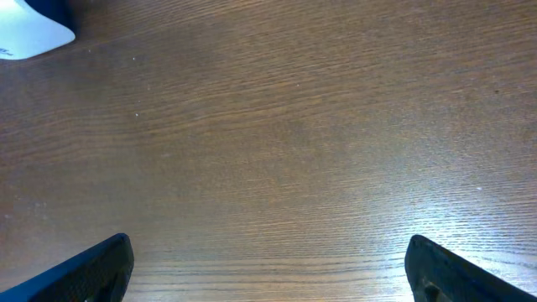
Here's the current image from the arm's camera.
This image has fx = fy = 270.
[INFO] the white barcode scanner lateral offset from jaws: left: 197 millimeters
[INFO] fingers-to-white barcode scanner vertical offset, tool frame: up: 73 millimeters
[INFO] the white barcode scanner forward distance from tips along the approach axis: 181 millimeters
